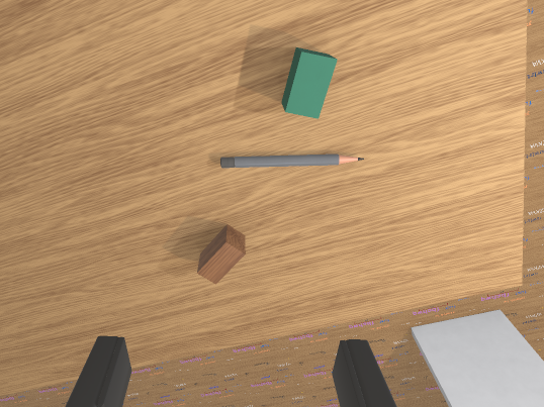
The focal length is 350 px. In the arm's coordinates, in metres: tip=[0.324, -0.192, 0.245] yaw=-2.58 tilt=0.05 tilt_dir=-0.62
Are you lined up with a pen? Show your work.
Pen: pixel (286, 161)
Spot straight below the gripper: (238, 137)
Error right in the image: about 0.046 m
Error up in the image: about -0.019 m
Image right, in the arm's axes = (cos(yaw), sin(yaw)) = (cos(-2.58), sin(-2.58)) = (-0.846, -0.533)
Image up, in the arm's axes = (-sin(yaw), cos(yaw)) = (0.533, -0.846)
Move = error right * image right + error up * image up = 0.046 * (-0.846, -0.533) + (-0.019) * (0.533, -0.846) = (-0.049, -0.008) m
Target = tip + move = (0.324, -0.192) + (-0.049, -0.008) = (0.275, -0.200) m
Length of the move = sqrt((-0.049)^2 + (-0.008)^2) = 0.050 m
Lined up (within 0.02 m)? 0.050 >= 0.02, so no
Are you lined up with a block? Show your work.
Block: pixel (307, 82)
Spot straight below the gripper: (238, 137)
Error right in the image: about 0.054 m
Error up in the image: about 0.057 m
Image right, in the arm's axes = (cos(yaw), sin(yaw)) = (cos(-2.58), sin(-2.58)) = (-0.846, -0.533)
Image up, in the arm's axes = (-sin(yaw), cos(yaw)) = (0.533, -0.846)
Move = error right * image right + error up * image up = 0.054 * (-0.846, -0.533) + 0.057 * (0.533, -0.846) = (-0.015, -0.077) m
Target = tip + move = (0.324, -0.192) + (-0.015, -0.077) = (0.309, -0.269) m
Length of the move = sqrt((-0.015)^2 + (-0.077)^2) = 0.078 m
Lined up (within 0.02 m)? 0.078 >= 0.02, so no
